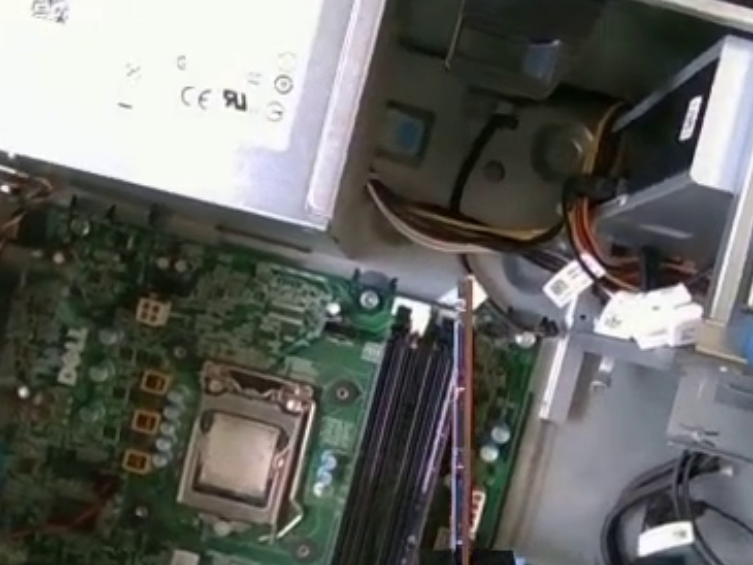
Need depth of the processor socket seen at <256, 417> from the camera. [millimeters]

364

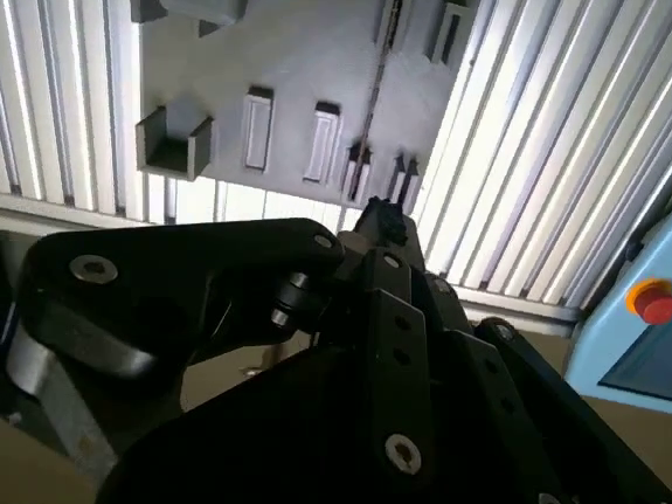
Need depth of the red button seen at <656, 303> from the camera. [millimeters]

353

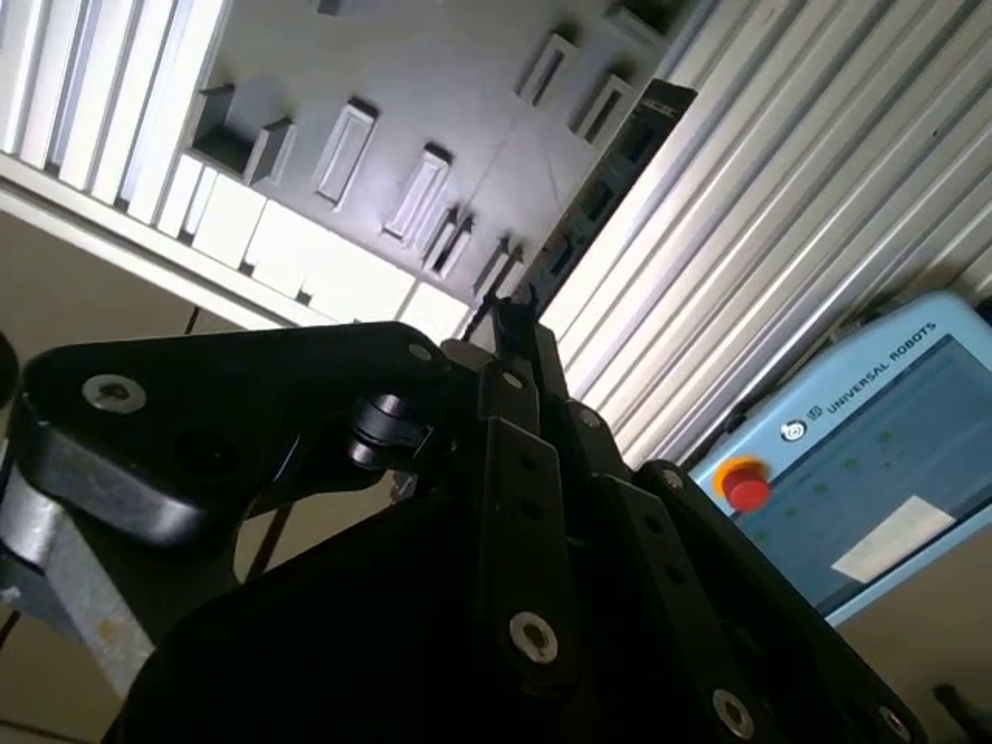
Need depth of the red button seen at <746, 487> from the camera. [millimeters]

403

